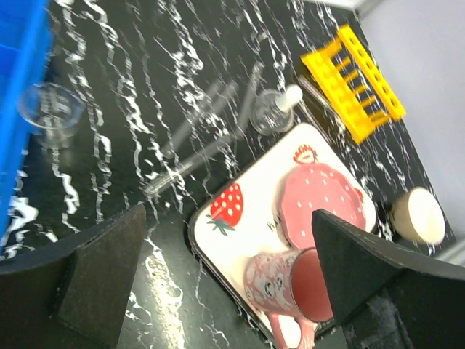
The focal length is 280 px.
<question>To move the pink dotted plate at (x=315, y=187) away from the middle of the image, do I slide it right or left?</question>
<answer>right</answer>
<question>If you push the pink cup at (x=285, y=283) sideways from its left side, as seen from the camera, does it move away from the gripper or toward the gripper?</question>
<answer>away from the gripper</answer>
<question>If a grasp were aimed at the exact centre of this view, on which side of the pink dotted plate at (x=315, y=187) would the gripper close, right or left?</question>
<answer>left</answer>
